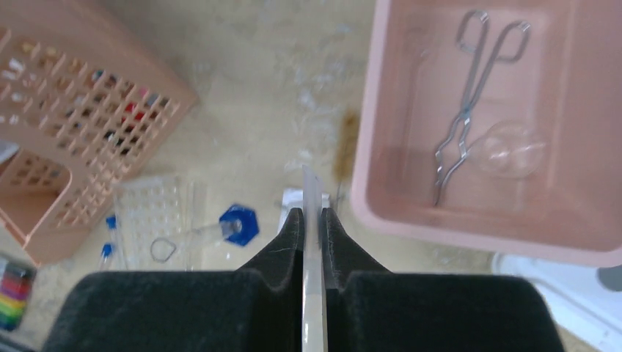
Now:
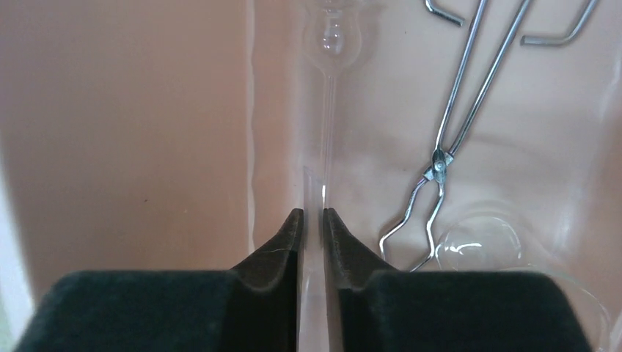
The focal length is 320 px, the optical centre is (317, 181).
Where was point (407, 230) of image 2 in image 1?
[450, 146]
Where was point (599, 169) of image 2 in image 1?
[536, 111]
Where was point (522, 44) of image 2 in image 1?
[498, 60]
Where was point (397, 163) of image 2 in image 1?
[445, 111]
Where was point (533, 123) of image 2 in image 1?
[506, 93]
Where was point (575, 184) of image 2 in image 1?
[527, 119]
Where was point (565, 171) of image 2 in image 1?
[522, 114]
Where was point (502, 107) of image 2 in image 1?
[492, 86]
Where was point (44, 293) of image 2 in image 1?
on the gripper
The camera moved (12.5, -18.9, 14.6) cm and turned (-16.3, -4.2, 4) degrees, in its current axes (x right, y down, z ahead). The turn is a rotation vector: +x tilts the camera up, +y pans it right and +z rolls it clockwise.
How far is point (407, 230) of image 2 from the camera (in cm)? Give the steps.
In image 1: (450, 146)
Lens distortion: small
Without the rotation = (450, 146) rotated by (16.3, 4.2, -4) degrees = (484, 33)
Parallax in y = 33 - 230 = -197 px
Pixels from centre = 33 - 181 = -148 px
Depth = (focal length * move down - pixels from centre * move ahead) / parallax = (320 * (-18.9) - (-148) * 14.6) / (-197) = (-6048 - (-2160.8)) / (-197) = -3887.2 / (-197) = 19.7 cm
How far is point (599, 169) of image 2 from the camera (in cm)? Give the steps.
In image 1: (536, 111)
Lens distortion: small
Without the rotation = (536, 111) rotated by (16.3, 4.2, -4) degrees = (593, -22)
Parallax in y = -22 - 169 = -191 px
Pixels from centre = -22 - 181 = -203 px
Depth = (focal length * move down - pixels from centre * move ahead) / parallax = (320 * (-18.9) - (-203) * 14.6) / (-191) = (-6048 - (-2963.8)) / (-191) = -3084.2 / (-191) = 16.1 cm
